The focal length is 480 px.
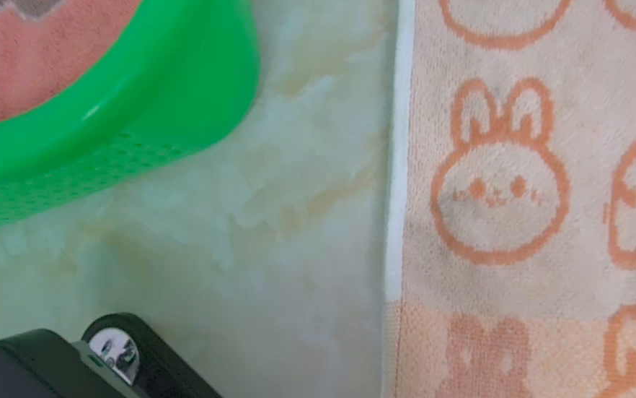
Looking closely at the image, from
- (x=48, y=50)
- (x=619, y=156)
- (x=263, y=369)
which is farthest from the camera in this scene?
(x=48, y=50)

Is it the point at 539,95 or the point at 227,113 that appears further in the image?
the point at 227,113

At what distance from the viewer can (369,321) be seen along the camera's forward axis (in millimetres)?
188

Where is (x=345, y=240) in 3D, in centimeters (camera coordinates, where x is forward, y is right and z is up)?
(19.8, 1.2, -1.7)

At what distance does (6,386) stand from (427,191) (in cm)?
15.8

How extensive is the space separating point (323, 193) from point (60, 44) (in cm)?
12.9

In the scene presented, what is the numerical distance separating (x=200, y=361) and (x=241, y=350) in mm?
20

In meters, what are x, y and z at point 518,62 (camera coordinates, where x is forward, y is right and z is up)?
(0.188, 0.078, 0.048)

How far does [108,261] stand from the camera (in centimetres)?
23.7

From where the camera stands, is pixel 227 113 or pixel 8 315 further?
pixel 8 315

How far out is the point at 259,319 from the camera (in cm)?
20.5

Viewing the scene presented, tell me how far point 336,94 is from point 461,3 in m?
0.060

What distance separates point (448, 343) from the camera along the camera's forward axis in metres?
0.175

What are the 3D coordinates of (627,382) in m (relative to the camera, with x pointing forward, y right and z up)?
(0.150, 0.108, -0.059)

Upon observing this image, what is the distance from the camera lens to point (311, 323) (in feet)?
0.643

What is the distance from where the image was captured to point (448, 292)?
7.06 inches

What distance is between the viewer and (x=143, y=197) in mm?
237

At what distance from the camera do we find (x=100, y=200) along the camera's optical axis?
245 millimetres

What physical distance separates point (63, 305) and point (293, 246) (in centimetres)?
11.8

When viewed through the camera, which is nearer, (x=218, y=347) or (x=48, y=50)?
(x=218, y=347)

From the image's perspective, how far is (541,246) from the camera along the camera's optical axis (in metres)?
0.170

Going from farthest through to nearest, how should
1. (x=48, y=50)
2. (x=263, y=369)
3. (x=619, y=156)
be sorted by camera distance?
(x=48, y=50) → (x=263, y=369) → (x=619, y=156)

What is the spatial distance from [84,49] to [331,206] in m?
0.122
